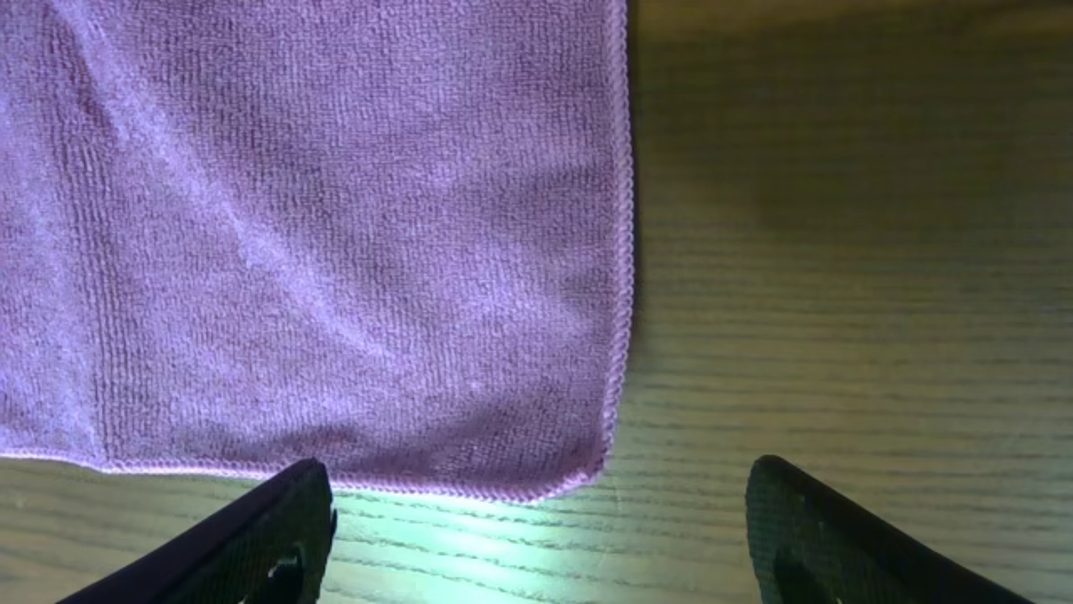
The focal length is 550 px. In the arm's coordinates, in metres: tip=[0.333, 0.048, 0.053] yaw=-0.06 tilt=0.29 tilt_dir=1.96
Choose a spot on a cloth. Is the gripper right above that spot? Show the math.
Cloth: at (314, 178)
Where the gripper would land: (557, 394)
Offset right in the picture ≈ -0.069 m
Offset up in the picture ≈ 0.057 m
Picture right, in the arm's axes = (cos(yaw), sin(yaw)) = (cos(-0.06), sin(-0.06)) = (0.998, -0.060)
Picture up, in the arm's axes = (-sin(yaw), cos(yaw)) = (0.060, 0.998)
Move = offset right * picture right + offset up * picture up = -0.069 * (0.998, -0.060) + 0.057 * (0.060, 0.998) = (-0.065, 0.061) m
New position = tip + move = (0.333, 0.048) + (-0.065, 0.061) = (0.268, 0.109) m
Length of the move = sqrt((-0.065)^2 + 0.061^2) = 0.089 m
Lined up (within 0.02 m)? 0.089 >= 0.02, so no
